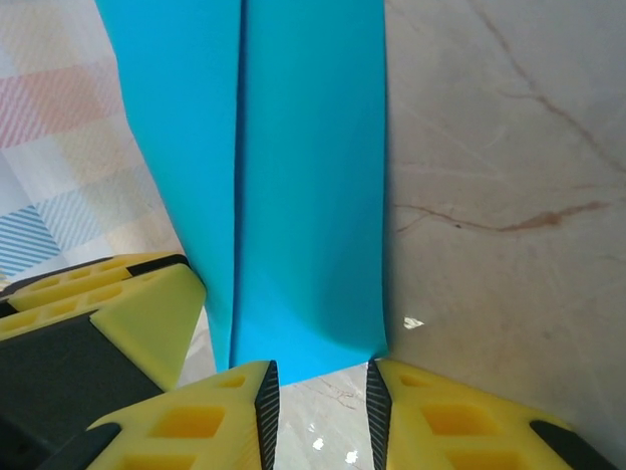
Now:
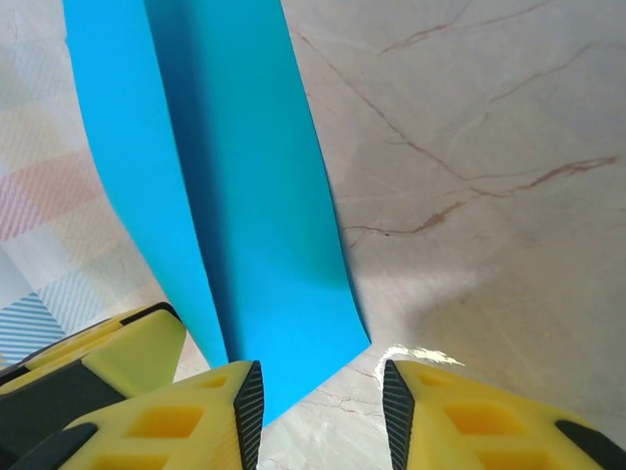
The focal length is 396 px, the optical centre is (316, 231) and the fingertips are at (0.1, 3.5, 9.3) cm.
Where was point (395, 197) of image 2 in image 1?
[488, 177]
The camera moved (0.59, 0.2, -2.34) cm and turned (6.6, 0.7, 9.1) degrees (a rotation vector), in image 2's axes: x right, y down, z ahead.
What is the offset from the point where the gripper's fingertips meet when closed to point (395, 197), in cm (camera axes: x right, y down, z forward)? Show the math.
Same point in image 1: (488, 177)
Lens distortion: small
Without the rotation = (488, 177) rotated by (-6.6, -0.7, -9.1) degrees = (473, 197)
Parallax in x = 473 − 395 = 78 px
Pixels from centre = 473 − 316 = 157 px
Depth = (focal length × move right − pixels from centre × move ahead) ÷ parallax = (396 × 0.59 − 157 × (-2.34)) ÷ 78 = (233.64 − (-367.38)) ÷ 78 = 601.02 ÷ 78 = 7.7 cm
Right of the camera = (x − centre x) × depth ÷ focal length = (395 − 316) × 7.7 ÷ 396 = 1.5 cm
Down from the camera = (y − centre y) × depth ÷ focal length = (197 − 231) × 7.7 ÷ 396 = -0.7 cm
From the fingertips = (right, down, depth) − fingertips = (1.5, -0.7, 7.7) − (0.1, 3.5, 9.3) = (1.4, -4.2, -1.6) cm
Between the fingers? no
